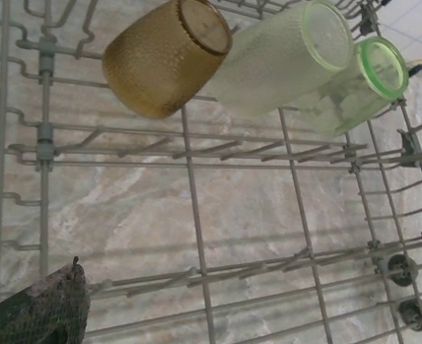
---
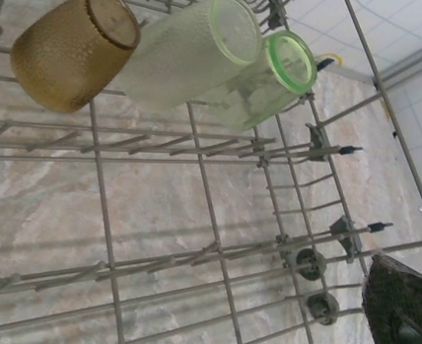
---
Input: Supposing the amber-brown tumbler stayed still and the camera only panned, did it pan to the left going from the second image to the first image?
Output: Yes.
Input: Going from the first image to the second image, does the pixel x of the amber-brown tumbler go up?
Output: No.
